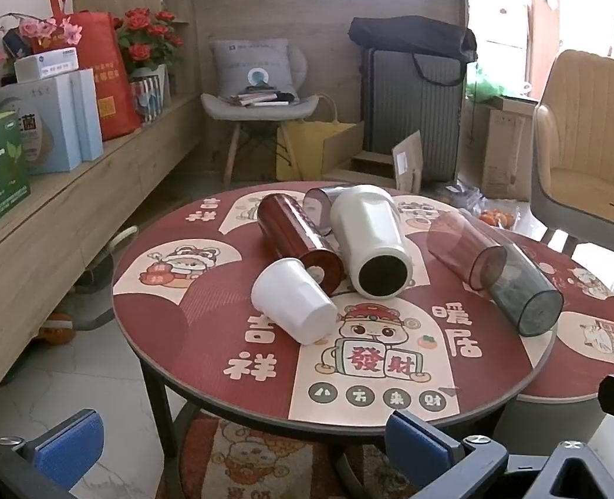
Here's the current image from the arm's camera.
> In this picture, how far from the camera is the round red table at (x=191, y=347)? (in millimeters) Format: JSON
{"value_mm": 393}
> How far away from the viewer does the large white cup at (x=373, y=241) sit? (in millimeters) Format: JSON
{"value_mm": 452}
> Find a small white cup and give the pixel. Format: JSON
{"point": [294, 301]}
> Is the distance from the camera to the surface at (x=590, y=158) greater than the distance to the dark grey cup at (x=523, y=300)? Format: JSON
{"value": true}
